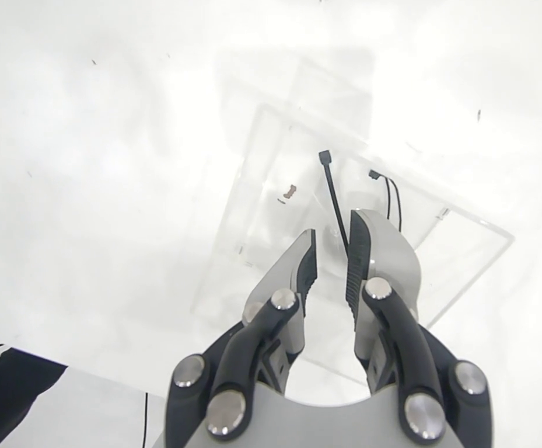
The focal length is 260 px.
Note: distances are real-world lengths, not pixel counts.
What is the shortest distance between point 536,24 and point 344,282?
13.6cm

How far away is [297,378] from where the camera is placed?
0.188 m

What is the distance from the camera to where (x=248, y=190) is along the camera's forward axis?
13.7 centimetres

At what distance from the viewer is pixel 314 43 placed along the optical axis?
0.337ft

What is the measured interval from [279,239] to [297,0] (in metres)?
0.103

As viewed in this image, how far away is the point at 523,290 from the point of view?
0.373 ft

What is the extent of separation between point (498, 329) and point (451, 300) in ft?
0.121

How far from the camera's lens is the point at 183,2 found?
0.113 meters

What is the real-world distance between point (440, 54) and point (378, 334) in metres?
0.106

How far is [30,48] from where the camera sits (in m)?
0.139

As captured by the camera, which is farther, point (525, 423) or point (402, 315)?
point (525, 423)

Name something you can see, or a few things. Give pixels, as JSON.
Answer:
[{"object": "clear tray", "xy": [457, 268]}]

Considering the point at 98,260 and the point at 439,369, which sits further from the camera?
the point at 98,260

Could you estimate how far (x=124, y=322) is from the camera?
0.675 feet

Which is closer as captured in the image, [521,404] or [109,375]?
[521,404]

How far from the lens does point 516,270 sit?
111mm

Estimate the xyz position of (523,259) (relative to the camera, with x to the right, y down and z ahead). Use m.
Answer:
(0.129, 0.018, 0.108)

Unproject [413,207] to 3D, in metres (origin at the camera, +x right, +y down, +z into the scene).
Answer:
(0.070, -0.008, 0.115)
